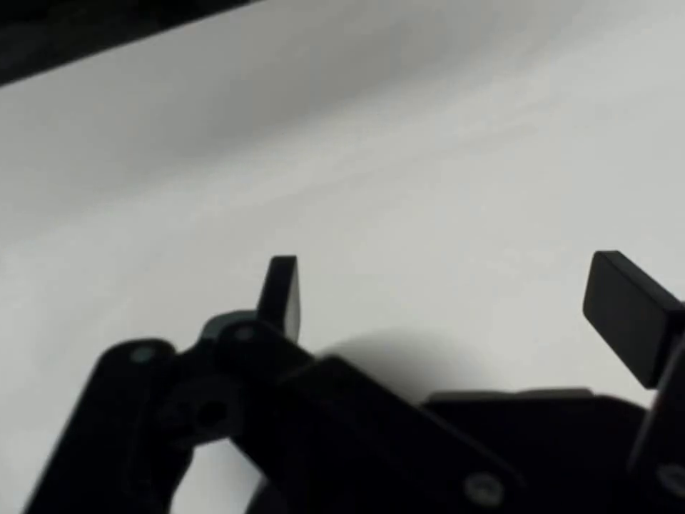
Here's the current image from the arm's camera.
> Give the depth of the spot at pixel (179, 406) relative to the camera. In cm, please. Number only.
10.0
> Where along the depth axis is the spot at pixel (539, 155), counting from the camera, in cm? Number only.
30.3
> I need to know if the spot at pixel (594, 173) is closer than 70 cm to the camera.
yes
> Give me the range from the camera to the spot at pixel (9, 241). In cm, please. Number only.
30.5
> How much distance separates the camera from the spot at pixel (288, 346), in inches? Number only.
4.1
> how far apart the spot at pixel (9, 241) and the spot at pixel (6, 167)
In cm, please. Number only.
4.7
